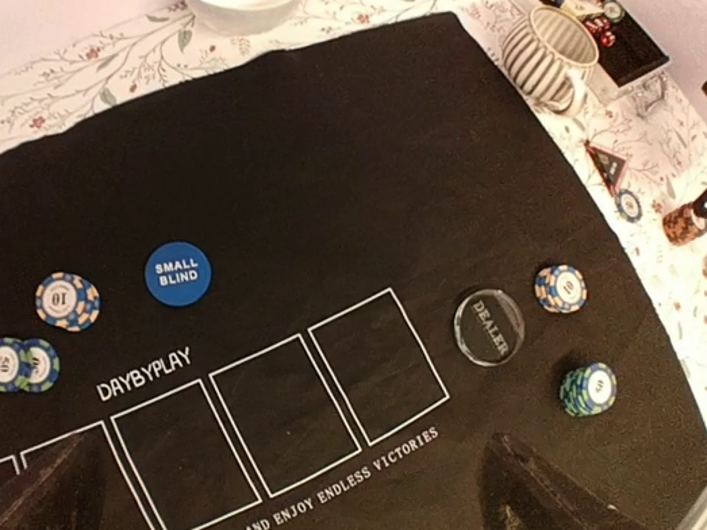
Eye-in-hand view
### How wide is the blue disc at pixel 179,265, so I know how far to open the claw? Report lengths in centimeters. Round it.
Looks like 5 centimeters.

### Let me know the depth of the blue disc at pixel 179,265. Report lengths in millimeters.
About 330 millimeters.

